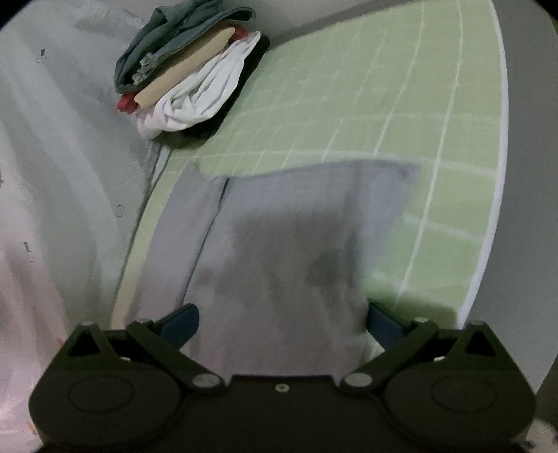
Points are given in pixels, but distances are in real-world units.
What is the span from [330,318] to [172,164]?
51.6cm

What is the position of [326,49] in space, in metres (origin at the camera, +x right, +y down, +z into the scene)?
(0.051, -0.238, 0.254)

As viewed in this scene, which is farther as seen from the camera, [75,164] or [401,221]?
[75,164]

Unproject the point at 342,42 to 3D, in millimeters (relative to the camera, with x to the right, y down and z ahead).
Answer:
(68, -239, 237)

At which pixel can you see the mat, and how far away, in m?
[349, 105], 0.196 m

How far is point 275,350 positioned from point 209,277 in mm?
122

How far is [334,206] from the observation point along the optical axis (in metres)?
0.175

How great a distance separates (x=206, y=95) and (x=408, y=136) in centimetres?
32.1

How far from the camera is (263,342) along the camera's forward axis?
0.602 ft

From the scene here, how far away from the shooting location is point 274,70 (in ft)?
1.082

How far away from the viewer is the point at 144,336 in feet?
0.240

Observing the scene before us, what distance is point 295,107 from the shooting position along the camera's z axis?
251 millimetres

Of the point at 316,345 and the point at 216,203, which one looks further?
the point at 216,203

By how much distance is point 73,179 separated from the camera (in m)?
0.421

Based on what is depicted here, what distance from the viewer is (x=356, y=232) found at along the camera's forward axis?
0.156m

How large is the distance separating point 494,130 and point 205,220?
30.0 cm

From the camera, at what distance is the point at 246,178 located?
26.8 centimetres

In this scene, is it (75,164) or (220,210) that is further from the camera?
(75,164)
